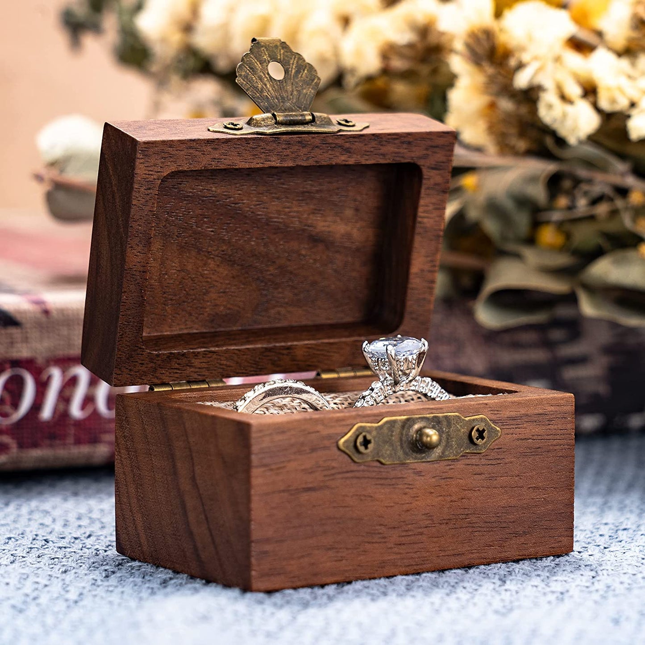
the box base range from camera: 11 in
d(the brass latch plate at (280,93), the diamond gemstone at (397,343)): 2 in
width (the box lid): 3 in
